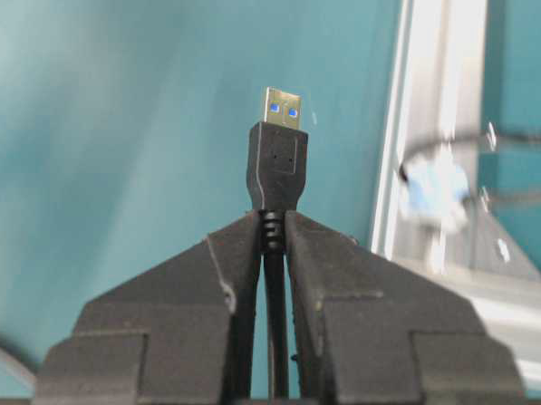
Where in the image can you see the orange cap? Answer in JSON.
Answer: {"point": null}
Quick one: depth of the plug near (x=276, y=161)? In cm, please. Answer in JSON.
Answer: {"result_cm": 16.5}
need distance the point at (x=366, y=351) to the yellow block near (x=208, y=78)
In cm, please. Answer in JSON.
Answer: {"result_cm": null}
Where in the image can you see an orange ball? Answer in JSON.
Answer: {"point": null}
